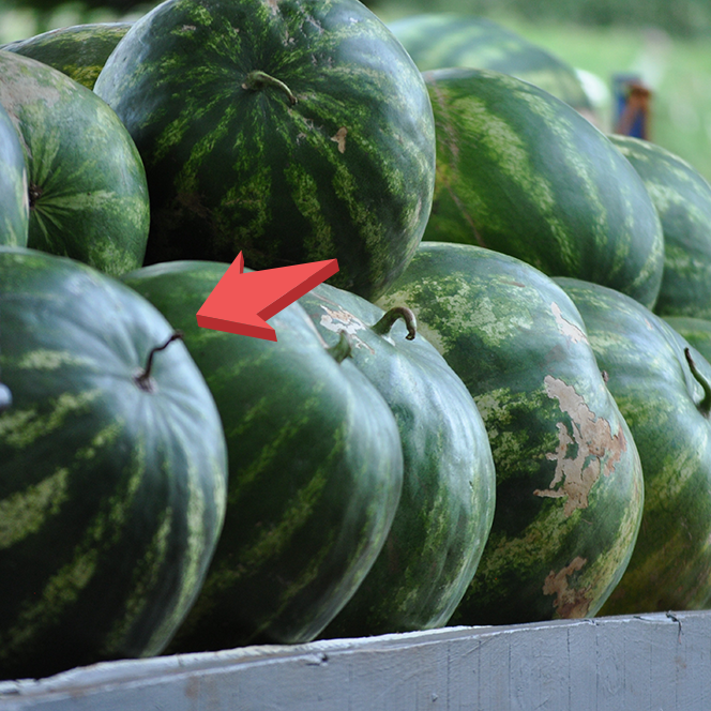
How far off is the watermelon located at (77,471) from whoever took this picture (inches)? Number only. 44.2
Please report the distance between the lens and point (157,435). In inches, please. Number only. 45.4
Looking at this photo, what's the depth of point (303,76) (inches)? Number only. 62.8
i need the depth for point (38,380)
In inches, please. Number only. 44.6
camera to point (210,351) distance pls
In inches, please. Number only. 50.9
Tell me the distance between the watermelon located at (77,471) and point (303,76). In inches, please. Number only. 23.2
What's the straight distance from point (210,351) over to point (38,380) (inches)? Number only. 7.4
